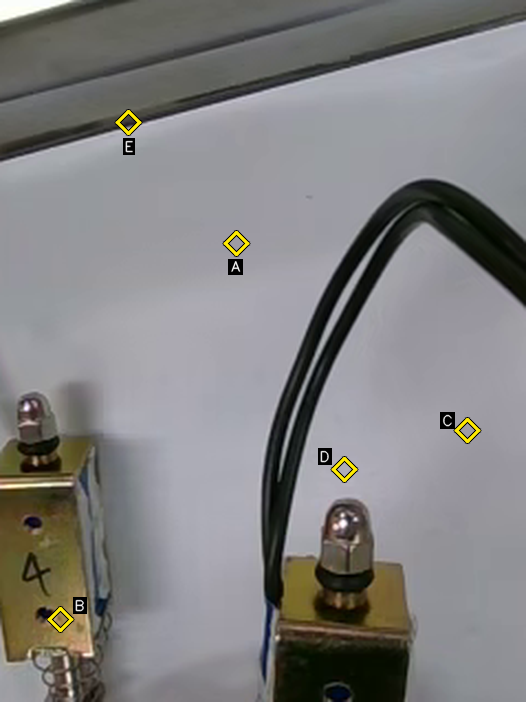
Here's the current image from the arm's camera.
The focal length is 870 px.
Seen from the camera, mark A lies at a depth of 5.2 inches.
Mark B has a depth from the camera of 5.1 inches.
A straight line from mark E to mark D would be 2.5 inches long.
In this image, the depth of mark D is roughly 5.5 inches.
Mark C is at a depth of 5.4 inches.
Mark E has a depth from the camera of 5.0 inches.
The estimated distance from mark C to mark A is 1.9 inches.
